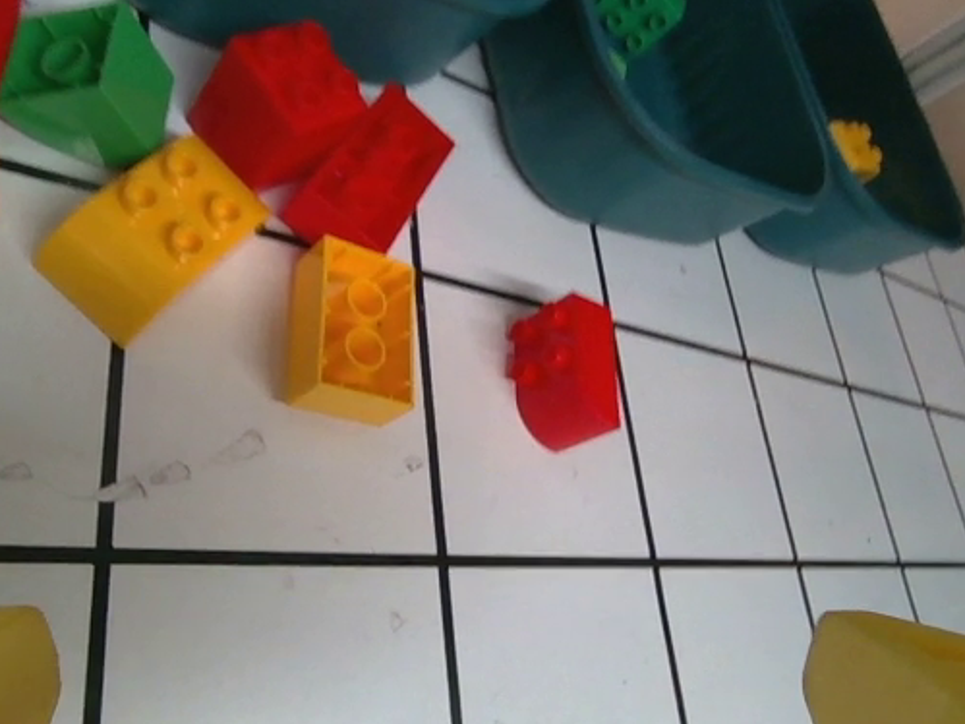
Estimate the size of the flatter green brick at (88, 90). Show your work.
Actual size ~ 4.1 cm
Edge pixels: (69, 153), (116, 3)
Size in the image = sqrt((116 - 69)**2 + (153 - 3)**2) = 157 px
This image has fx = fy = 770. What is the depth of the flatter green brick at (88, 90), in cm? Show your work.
Depth = focal length * actual size / size in the image = 770 * 4.1 / 157 = 20.1 cm
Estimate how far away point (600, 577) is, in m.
0.270
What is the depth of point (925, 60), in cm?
74.4
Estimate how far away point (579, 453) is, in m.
0.286
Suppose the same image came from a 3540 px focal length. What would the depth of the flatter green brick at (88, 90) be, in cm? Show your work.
Depth = focal length * actual size / size in the image = 3540 * 4.1 / 157 = 92.4 cm
